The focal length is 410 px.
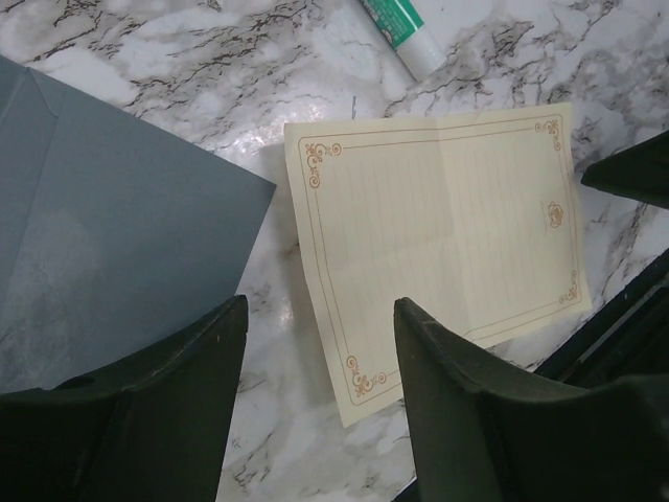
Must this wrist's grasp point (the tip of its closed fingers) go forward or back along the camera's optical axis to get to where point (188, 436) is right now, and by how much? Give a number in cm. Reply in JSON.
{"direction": "back", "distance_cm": 6.0}

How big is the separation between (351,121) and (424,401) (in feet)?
0.49

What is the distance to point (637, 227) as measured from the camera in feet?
1.05

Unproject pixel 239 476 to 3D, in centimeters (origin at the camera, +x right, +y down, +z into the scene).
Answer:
(-4.8, 10.8, 19.9)

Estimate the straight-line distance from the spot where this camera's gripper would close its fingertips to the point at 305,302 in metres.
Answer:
0.06

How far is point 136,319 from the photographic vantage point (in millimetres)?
177

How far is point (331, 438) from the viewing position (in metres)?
0.22

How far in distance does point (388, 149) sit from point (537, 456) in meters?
0.19

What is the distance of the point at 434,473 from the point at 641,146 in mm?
249

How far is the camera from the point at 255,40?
19.7 cm

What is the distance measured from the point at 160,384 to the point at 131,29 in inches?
6.59

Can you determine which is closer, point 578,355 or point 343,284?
point 343,284

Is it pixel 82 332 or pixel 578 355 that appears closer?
pixel 82 332

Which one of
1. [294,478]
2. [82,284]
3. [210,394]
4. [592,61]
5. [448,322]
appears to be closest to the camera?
[210,394]

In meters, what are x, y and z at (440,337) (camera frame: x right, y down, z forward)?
(0.026, 0.021, 0.103)

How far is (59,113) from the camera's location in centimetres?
16.5

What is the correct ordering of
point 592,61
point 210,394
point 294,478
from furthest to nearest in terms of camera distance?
point 592,61 → point 294,478 → point 210,394

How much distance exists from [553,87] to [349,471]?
280 millimetres

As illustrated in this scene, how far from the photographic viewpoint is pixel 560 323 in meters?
0.29

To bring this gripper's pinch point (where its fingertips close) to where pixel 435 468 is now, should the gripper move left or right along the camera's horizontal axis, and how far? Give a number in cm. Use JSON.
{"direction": "right", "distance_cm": 2.8}

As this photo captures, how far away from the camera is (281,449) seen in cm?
20.7

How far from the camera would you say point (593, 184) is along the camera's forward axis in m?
0.26

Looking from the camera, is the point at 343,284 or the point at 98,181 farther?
the point at 343,284

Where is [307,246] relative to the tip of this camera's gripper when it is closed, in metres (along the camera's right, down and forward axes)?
(-0.007, -0.023, 0.044)

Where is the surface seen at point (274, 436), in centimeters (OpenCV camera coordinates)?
(-3.2, 9.1, 20.5)

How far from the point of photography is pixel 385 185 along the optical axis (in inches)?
8.76

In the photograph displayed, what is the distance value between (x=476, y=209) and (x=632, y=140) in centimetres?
16.8
